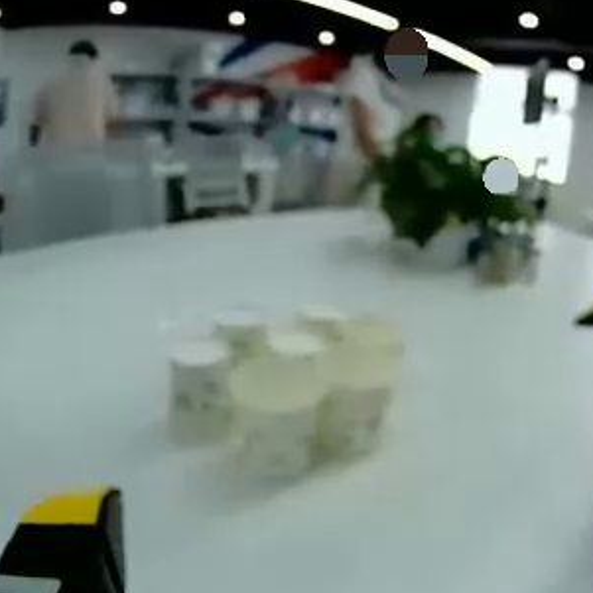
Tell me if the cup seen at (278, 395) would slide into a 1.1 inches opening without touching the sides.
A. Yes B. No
B
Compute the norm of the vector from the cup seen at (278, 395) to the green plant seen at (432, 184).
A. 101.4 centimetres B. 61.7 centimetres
B
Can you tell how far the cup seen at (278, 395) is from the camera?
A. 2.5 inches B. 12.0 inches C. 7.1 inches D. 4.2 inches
B
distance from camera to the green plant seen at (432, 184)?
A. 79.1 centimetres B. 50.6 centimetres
A
